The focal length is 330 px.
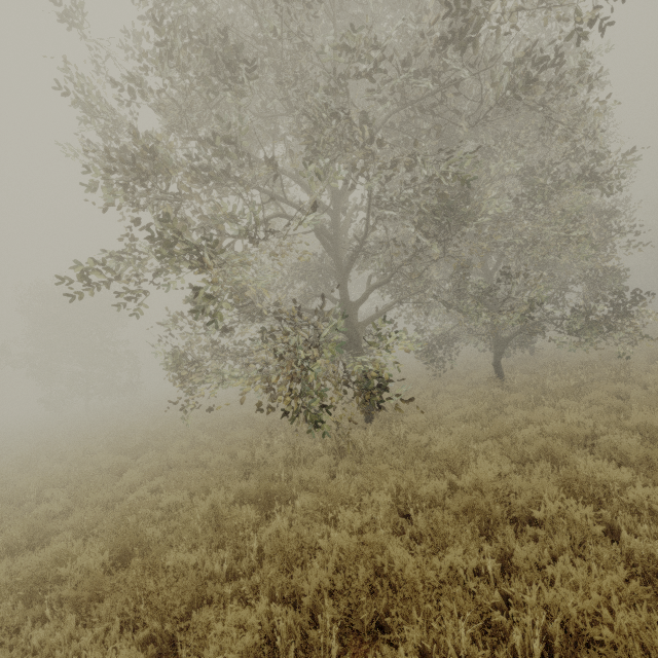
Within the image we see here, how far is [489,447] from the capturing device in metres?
6.83

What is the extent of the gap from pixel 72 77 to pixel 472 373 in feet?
53.6

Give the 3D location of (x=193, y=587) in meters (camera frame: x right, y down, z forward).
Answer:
(-1.60, 3.05, 3.89)

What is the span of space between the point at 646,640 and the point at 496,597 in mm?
1124

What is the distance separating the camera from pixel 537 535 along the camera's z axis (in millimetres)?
4180

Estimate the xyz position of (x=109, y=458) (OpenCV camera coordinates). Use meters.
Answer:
(-7.49, 4.40, 11.22)

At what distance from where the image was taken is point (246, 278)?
21.7 ft

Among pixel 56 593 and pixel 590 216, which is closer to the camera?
pixel 56 593

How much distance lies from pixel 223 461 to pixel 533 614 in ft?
24.7

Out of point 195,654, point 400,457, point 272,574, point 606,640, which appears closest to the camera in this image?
point 606,640

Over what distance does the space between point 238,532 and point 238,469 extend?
2.90 m

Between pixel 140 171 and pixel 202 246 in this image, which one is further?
pixel 140 171

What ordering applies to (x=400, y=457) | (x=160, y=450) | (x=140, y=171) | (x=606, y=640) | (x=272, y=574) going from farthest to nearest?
(x=160, y=450) > (x=400, y=457) > (x=140, y=171) > (x=272, y=574) > (x=606, y=640)

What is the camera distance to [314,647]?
3047 mm

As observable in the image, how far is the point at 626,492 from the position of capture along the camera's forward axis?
4.32 m

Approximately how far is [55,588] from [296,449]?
4130 mm

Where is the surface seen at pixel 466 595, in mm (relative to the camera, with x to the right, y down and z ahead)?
(1367, 2658, 3277)

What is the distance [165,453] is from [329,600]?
30.7 ft

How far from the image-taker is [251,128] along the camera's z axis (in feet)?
31.2

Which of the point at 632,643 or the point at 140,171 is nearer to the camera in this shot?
the point at 632,643

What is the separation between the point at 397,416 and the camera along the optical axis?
10727 millimetres

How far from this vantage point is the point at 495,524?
14.6ft
